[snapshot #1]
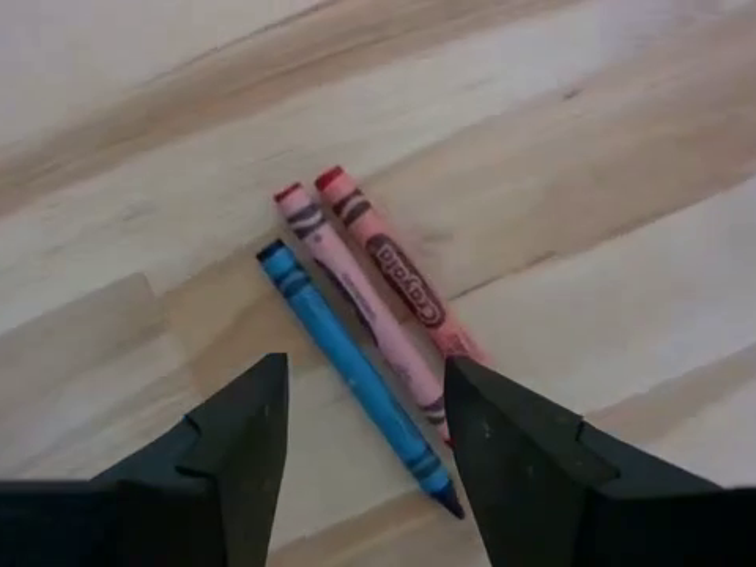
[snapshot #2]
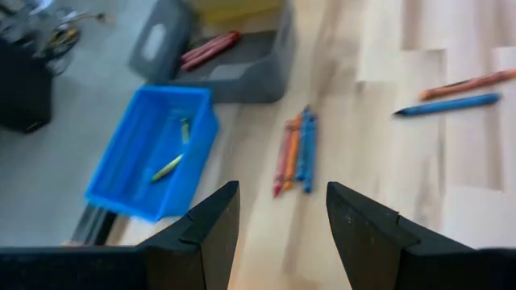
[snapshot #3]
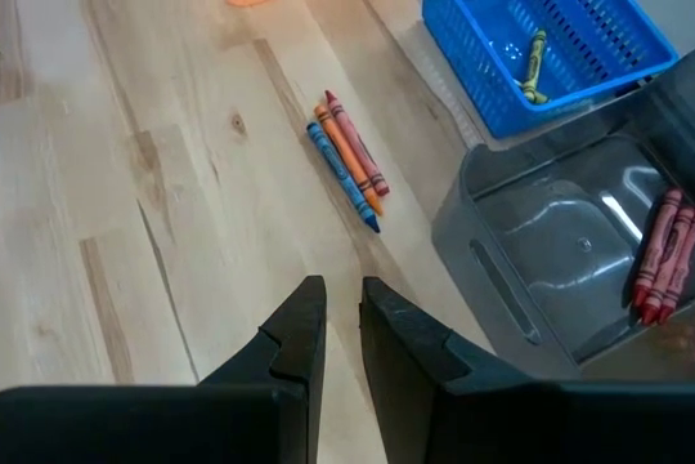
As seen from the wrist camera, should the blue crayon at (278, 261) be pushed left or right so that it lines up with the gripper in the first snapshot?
Right
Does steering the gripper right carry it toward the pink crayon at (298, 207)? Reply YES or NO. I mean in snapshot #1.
NO
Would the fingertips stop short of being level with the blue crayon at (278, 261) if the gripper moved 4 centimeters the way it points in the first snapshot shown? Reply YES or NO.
NO
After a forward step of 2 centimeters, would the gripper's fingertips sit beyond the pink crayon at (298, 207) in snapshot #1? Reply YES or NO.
NO
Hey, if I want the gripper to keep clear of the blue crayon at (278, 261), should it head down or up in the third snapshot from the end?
Down
